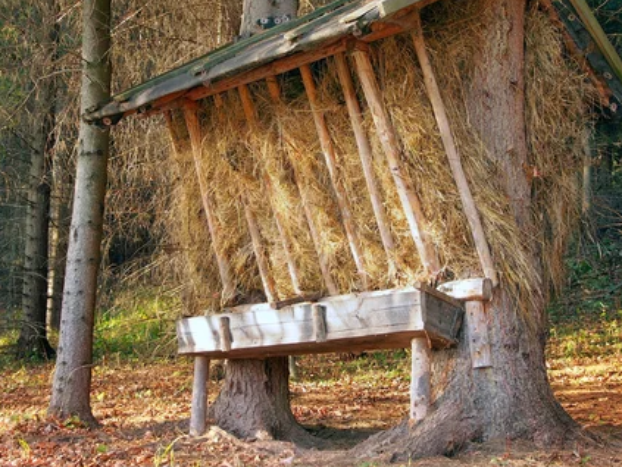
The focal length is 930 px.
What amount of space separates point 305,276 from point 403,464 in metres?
1.99

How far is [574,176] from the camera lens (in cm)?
793

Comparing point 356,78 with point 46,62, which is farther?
point 46,62

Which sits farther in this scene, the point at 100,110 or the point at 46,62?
the point at 46,62

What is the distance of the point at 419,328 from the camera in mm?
6651

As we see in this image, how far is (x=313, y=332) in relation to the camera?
732cm

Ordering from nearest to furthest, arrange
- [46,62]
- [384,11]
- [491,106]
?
[384,11], [491,106], [46,62]

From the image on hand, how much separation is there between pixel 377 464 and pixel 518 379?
1361mm

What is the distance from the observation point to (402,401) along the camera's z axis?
11.0 metres

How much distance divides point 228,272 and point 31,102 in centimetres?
787

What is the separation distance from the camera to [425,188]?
712 centimetres

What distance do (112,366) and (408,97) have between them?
10.2 m

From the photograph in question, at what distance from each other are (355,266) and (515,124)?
5.62 ft

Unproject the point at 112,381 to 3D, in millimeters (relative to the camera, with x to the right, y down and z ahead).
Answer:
(-2973, 2210, 14013)

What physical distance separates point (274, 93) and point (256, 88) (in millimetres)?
354

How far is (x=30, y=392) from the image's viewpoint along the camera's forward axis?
13003 mm

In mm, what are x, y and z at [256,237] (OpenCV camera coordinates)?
(-461, 30, 7881)

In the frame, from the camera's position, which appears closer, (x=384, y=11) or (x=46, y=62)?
(x=384, y=11)

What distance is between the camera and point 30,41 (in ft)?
35.5

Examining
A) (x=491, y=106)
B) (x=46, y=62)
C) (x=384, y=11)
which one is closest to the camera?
(x=384, y=11)

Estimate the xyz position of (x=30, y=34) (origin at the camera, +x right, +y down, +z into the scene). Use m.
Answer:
(-3.33, -2.36, 10.93)

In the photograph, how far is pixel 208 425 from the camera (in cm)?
867

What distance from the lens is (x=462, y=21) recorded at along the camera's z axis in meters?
7.41
